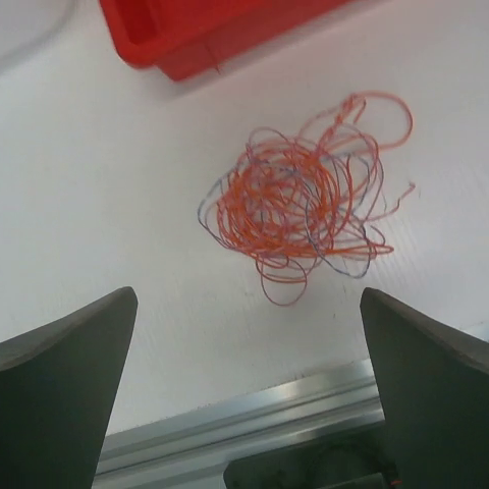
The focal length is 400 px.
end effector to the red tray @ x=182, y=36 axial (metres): 0.227
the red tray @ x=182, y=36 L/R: left
